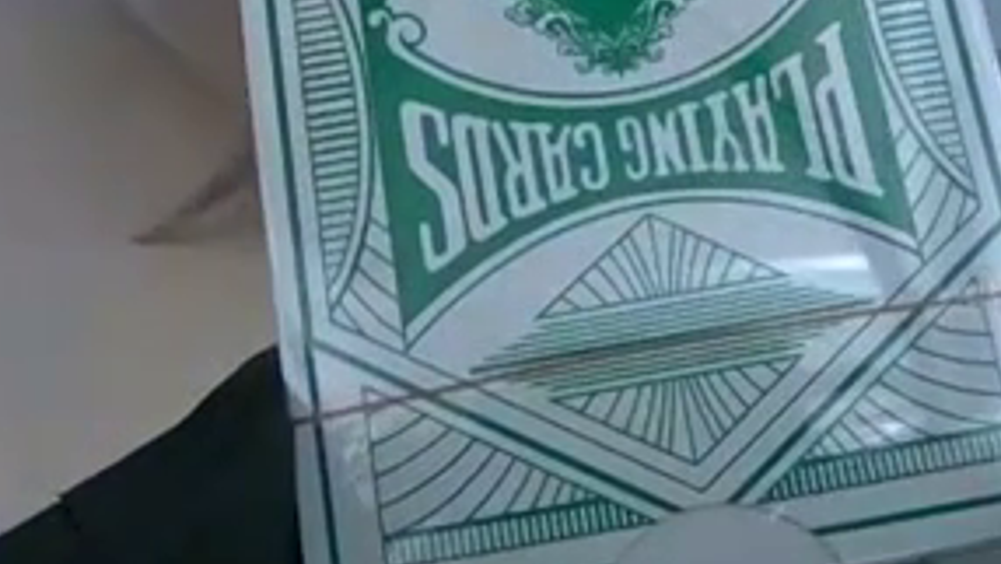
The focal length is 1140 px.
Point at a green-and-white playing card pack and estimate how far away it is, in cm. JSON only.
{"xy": [642, 103], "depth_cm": 10.0}
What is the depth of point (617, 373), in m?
0.093
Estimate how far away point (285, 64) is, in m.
0.101
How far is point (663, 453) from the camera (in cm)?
9.2
